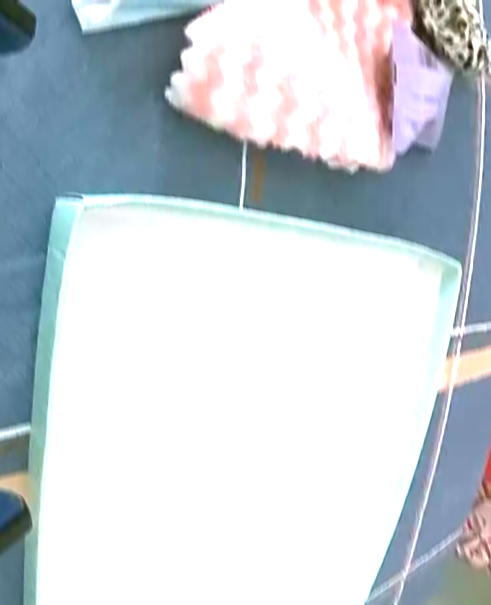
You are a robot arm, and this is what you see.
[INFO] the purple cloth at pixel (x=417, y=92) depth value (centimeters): 22.2
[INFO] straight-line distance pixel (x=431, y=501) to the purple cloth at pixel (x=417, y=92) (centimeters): 35.0
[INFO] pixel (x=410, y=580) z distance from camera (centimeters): 45.2
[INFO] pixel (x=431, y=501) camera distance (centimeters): 42.3
